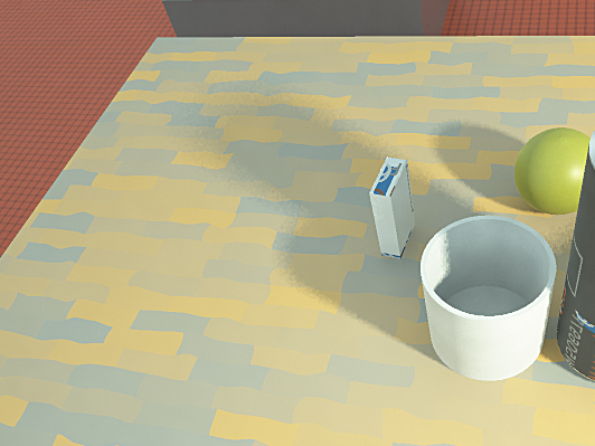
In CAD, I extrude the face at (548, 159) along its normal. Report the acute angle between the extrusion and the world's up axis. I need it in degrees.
34
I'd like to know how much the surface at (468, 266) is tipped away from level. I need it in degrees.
89
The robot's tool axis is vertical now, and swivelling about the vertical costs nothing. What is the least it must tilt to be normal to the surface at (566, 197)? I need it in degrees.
82
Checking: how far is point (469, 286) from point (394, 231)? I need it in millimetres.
52
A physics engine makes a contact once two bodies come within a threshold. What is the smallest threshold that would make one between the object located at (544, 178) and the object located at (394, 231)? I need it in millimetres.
61
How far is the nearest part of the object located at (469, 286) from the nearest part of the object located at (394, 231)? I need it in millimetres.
38
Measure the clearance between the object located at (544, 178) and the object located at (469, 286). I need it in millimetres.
46
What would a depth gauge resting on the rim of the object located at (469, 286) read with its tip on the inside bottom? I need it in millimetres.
54
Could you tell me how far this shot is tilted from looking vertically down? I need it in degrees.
44
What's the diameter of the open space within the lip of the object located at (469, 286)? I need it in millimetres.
56
